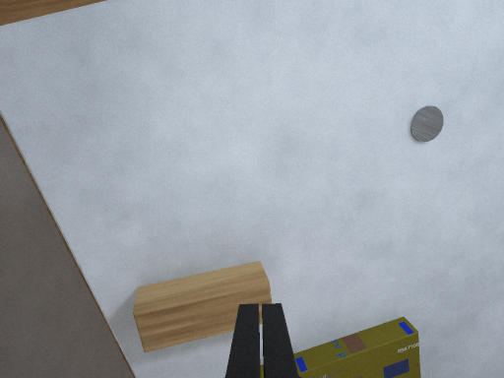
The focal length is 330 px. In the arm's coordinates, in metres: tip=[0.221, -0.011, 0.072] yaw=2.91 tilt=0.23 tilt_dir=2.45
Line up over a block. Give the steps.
Block: pixel (198, 304)
Going straight down, the gripper lands at: (225, 215)
Offset right in the picture ≈ -0.024 m
Offset up in the picture ≈ -0.047 m
Picture right, in the arm's axes = (cos(yaw), sin(yaw)) = (cos(2.91), sin(2.91)) = (-0.973, 0.230)
Picture up, in the arm's axes = (-sin(yaw), cos(yaw)) = (-0.230, -0.973)
Move = offset right × picture right + offset up × picture up = -0.024 × (-0.973, 0.230) + (-0.047) × (-0.230, -0.973) = (0.034, 0.040) m
New position = tip + move = (0.221, -0.011) + (0.034, 0.040) = (0.255, 0.029) m
Distance to move = √(0.034² + 0.040²) = 0.052 m
Lined up before the move (within 0.02 m)? 0.052 ≥ 0.02, so no
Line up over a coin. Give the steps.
Coin: pixel (426, 123)
Going straight down, the gripper lands at: (225, 215)
Offset right in the picture ≈ 0.145 m
Offset up in the picture ≈ 0.056 m
Picture right, in the arm's axes = (cos(yaw), sin(yaw)) = (cos(2.91), sin(2.91)) = (-0.973, 0.230)
Picture up, in the arm's axes = (-sin(yaw), cos(yaw)) = (-0.230, -0.973)
Move = offset right × picture right + offset up × picture up = 0.145 × (-0.973, 0.230) + 0.056 × (-0.230, -0.973) = (-0.154, -0.021) m
New position = tip + move = (0.221, -0.011) + (-0.154, -0.021) = (0.067, -0.032) m
Distance to move = √((-0.154)² + (-0.021)²) = 0.155 m
Lined up before the move (within 0.02 m)? 0.155 ≥ 0.02, so no
